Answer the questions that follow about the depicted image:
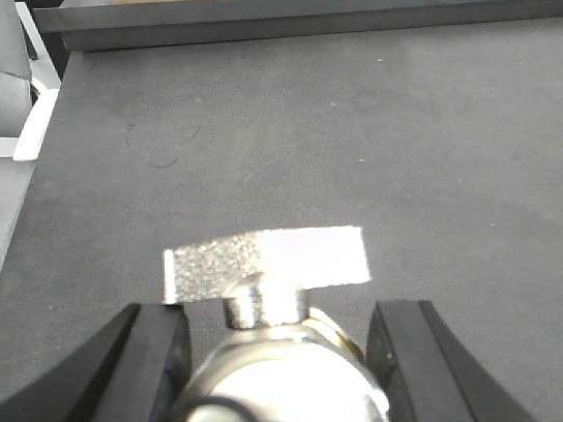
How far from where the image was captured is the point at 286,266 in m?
0.11

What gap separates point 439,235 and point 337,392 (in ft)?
1.74

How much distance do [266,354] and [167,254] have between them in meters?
0.03

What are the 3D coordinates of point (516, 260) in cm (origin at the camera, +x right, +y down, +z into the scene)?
(25.6, 5.3, 56.6)

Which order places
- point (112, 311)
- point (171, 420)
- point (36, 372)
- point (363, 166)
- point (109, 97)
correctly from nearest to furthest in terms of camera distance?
point (171, 420) → point (36, 372) → point (112, 311) → point (363, 166) → point (109, 97)

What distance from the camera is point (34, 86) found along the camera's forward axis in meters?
1.05

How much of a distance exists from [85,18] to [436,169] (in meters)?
0.58

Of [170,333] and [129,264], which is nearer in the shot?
[170,333]

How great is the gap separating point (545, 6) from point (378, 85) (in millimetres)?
323

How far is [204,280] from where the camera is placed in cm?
10.6

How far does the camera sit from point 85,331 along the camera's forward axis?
0.53 m

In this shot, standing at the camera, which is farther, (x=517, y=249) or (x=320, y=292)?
(x=517, y=249)

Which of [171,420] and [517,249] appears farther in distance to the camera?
[517,249]

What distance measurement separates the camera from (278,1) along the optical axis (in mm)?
788

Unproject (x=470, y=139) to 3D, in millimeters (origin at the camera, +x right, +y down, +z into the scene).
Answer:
(252, -96, 688)

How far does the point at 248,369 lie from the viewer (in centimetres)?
9.2

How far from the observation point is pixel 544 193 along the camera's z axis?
2.045 ft

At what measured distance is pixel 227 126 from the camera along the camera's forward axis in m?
0.72

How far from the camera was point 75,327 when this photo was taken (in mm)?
530

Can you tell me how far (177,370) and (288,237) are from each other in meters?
0.04

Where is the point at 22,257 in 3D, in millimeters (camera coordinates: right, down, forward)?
(-300, 53, 591)

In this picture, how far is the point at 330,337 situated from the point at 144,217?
55.1 centimetres

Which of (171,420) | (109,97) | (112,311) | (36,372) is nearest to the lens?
(171,420)
